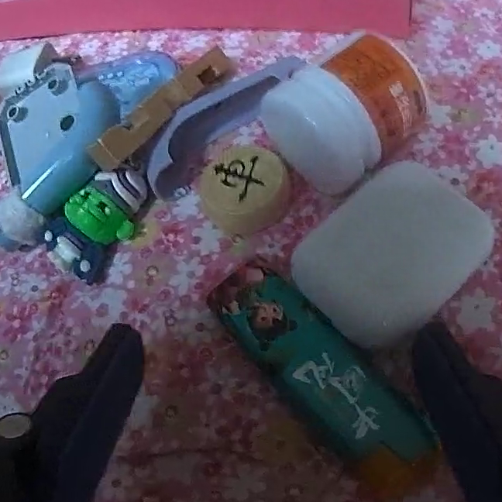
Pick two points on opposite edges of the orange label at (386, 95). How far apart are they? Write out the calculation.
Actual span: about 3.4 cm
Edges: (351, 43), (411, 132)
Apparent span = sqrt((411 - 351)^2 + (132 - 43)^2) = 107 px
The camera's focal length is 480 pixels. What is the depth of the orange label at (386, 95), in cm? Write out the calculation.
Distance from the camera = focal length * actual span / apparent span = 480 * 3.4 / 107 = 15.3 cm
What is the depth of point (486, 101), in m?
0.174
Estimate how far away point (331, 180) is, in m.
0.153
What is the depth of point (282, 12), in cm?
20.3
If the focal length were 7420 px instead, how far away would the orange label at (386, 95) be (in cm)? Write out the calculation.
Distance from the camera = focal length * actual span / apparent span = 7420 * 3.4 / 107 = 235.8 cm
